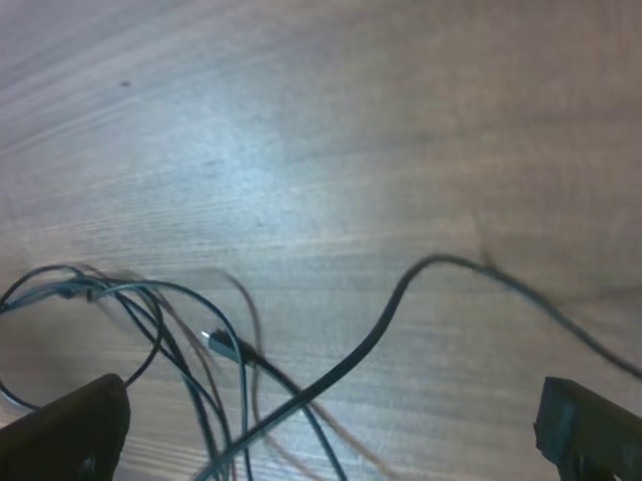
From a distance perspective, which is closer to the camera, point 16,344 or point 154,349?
point 154,349

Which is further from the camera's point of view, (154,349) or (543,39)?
(154,349)

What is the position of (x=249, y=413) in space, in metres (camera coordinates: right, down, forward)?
(-0.044, 0.109, 0.274)

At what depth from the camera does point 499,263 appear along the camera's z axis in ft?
0.634

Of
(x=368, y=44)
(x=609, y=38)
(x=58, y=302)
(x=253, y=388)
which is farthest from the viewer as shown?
(x=58, y=302)

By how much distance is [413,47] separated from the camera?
198 millimetres

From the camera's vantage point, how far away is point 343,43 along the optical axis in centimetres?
21.4

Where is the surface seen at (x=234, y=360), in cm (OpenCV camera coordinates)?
(-5.3, 7.4, 27.2)

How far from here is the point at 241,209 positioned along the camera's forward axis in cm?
25.5

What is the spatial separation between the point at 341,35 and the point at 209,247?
14.4 cm

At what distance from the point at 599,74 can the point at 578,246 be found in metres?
0.070

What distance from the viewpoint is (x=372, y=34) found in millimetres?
206

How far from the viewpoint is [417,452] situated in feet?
0.737

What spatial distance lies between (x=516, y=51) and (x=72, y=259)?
324 millimetres

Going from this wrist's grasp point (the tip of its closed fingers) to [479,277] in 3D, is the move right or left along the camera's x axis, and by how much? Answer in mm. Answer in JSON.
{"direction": "right", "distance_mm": 70}

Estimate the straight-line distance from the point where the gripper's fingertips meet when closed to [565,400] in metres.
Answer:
0.047

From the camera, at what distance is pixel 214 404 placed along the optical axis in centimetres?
28.6

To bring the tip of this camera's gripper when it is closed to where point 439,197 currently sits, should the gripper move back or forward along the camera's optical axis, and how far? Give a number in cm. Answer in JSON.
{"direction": "forward", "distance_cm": 10.7}

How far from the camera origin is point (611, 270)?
0.569ft

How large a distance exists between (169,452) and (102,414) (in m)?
0.264

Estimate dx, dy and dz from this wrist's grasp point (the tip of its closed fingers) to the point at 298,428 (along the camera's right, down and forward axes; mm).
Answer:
(-17, 77, 163)

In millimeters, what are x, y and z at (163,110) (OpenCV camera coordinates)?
(-97, -81, 272)

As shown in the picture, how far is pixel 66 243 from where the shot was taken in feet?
1.097

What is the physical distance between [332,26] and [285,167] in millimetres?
75

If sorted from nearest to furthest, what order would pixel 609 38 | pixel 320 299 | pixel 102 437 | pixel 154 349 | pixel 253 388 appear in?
pixel 102 437, pixel 609 38, pixel 320 299, pixel 253 388, pixel 154 349

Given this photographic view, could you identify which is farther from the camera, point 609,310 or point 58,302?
point 58,302
